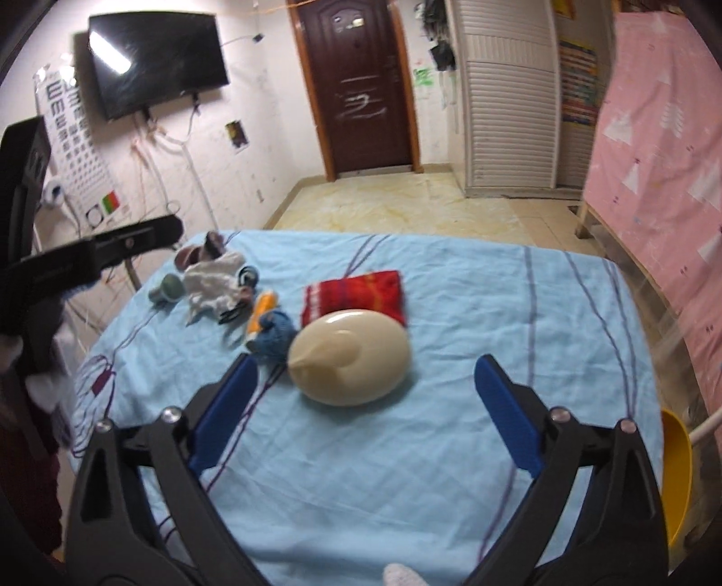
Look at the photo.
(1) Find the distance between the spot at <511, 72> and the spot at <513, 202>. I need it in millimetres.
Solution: 975 mm.
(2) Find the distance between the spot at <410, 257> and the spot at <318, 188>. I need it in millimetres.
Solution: 2419 mm.
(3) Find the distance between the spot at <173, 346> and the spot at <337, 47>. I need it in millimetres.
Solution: 2607 mm.
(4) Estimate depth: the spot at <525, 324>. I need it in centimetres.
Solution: 18.0 cm.
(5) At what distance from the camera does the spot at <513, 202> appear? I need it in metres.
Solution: 1.799 m.
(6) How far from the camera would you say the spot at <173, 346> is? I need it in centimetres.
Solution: 21.8 cm.
